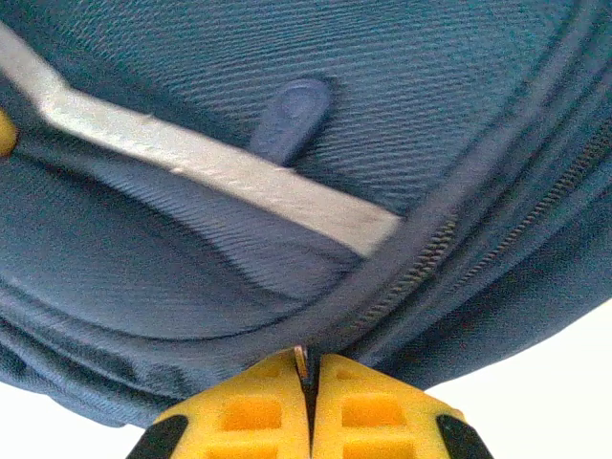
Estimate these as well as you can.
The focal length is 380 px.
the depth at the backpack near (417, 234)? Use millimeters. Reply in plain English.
The camera sees the backpack near (417, 234) at a depth of 72 millimeters.
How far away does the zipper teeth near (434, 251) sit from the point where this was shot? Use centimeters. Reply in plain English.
The camera is separated from the zipper teeth near (434, 251) by 7.7 centimeters.
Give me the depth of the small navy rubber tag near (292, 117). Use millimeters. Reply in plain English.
Relative to the camera, the small navy rubber tag near (292, 117) sits at a depth of 76 millimeters.
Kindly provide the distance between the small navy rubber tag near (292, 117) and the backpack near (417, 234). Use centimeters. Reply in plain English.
A string stretched from the small navy rubber tag near (292, 117) to the backpack near (417, 234) would measure 3.4 centimeters.
